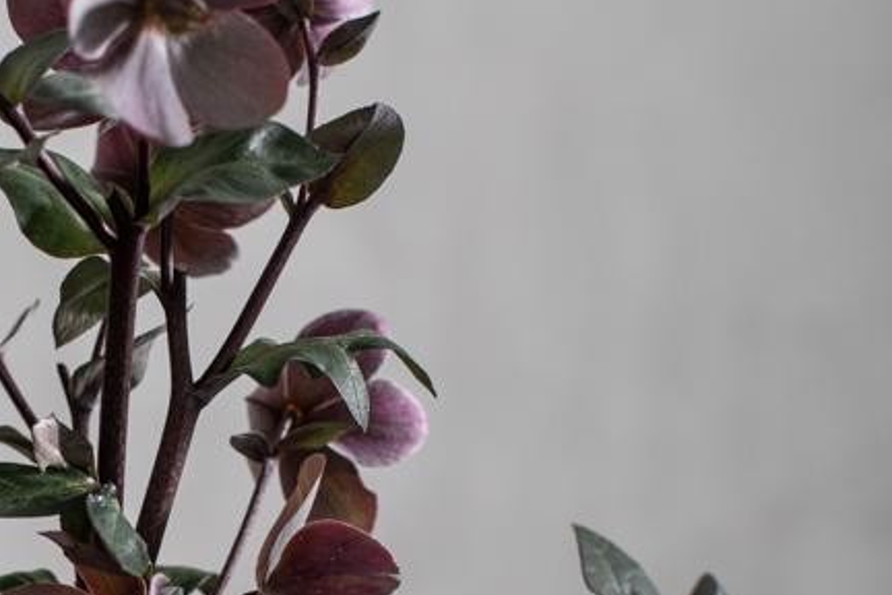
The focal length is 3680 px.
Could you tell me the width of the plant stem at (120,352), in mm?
6 mm.
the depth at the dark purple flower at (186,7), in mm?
781 mm.
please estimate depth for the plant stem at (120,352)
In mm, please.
833 mm.
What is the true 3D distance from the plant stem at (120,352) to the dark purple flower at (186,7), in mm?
88 mm.
